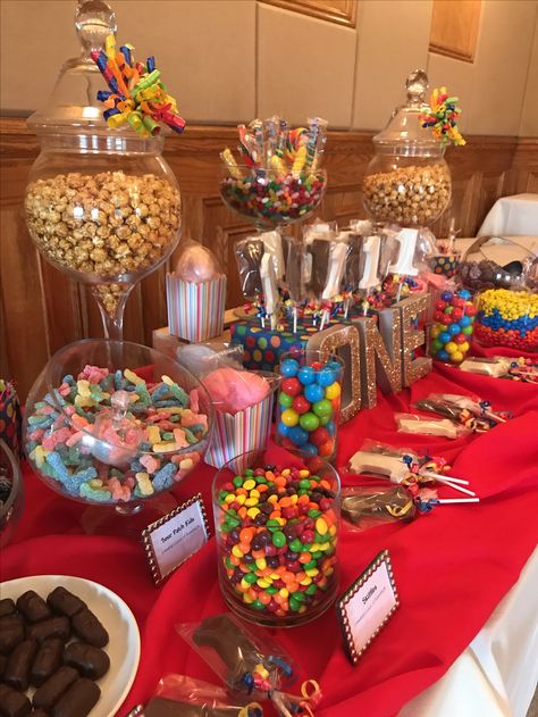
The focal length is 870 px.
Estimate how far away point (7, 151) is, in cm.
151.2
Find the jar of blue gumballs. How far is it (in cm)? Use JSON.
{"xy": [309, 403], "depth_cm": 120.7}
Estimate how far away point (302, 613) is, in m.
0.967
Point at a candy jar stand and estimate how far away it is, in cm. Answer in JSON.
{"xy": [409, 177], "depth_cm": 182.6}
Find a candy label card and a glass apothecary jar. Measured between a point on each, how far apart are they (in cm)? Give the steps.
Candy label card: at (368, 606), depth ≈ 93.7 cm
Glass apothecary jar: at (277, 538), depth ≈ 92.8 cm
Offset in the image plane ≈ 12.3 cm
Depth offset = 93.7 − 92.8 = 0.9 cm
Total distance = √(offset in the image plane² + depth offset²) = √(12.3² + 0.9²) = 12.3 cm
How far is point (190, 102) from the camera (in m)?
1.867
